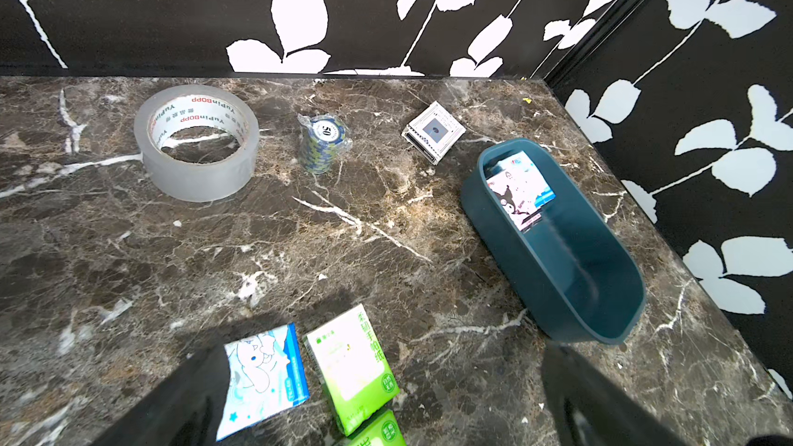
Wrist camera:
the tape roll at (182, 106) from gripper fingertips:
316 millimetres
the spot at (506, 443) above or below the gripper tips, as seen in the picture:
below
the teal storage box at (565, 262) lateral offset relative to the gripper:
right 253 millimetres
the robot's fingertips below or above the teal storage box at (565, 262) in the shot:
below
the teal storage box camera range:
456 millimetres
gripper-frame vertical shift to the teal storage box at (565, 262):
down 215 millimetres
